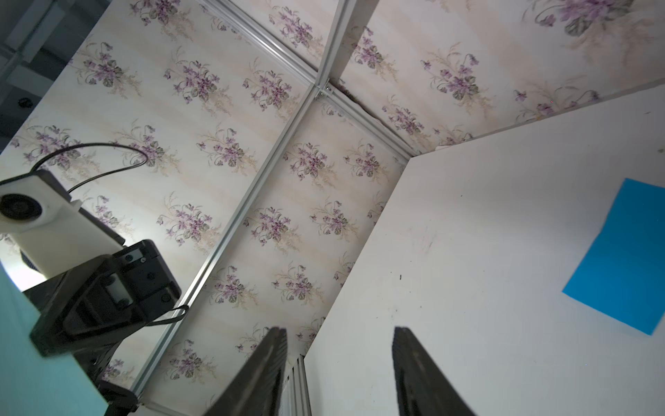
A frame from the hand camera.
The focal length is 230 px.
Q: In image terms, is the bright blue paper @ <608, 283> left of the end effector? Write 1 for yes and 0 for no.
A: 0
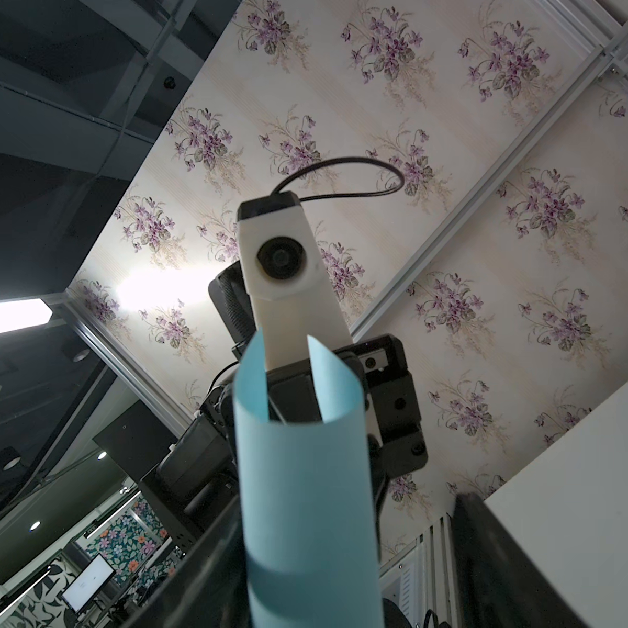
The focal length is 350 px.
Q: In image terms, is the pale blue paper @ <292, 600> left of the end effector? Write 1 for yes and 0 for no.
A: 1
